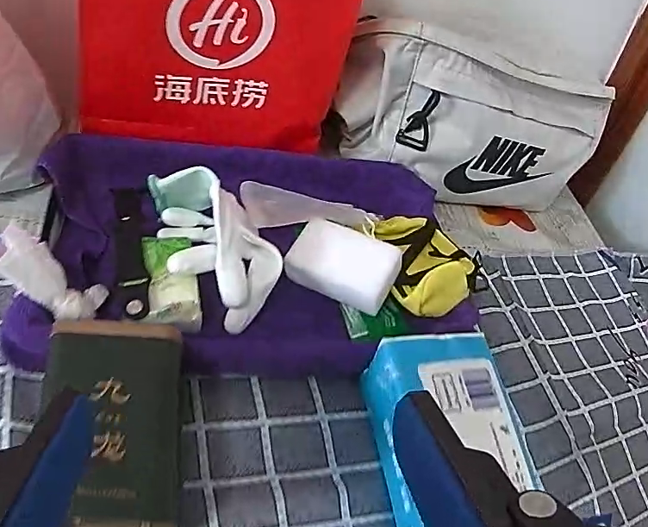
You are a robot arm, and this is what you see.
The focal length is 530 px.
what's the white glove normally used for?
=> protecting your hand
How far is the dark green box at 122,431 away from the red paper bag at 221,8 in cm?
=> 32 centimetres
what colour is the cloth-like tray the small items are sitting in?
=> it's purple.
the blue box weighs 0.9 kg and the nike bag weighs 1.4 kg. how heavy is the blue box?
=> 0.9 kg
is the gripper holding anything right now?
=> no, it doesn't look like it's holding anything.
Guess how far the yellow pouch at 429,266 is from the lens. Measure in cm.
=> 43 centimetres
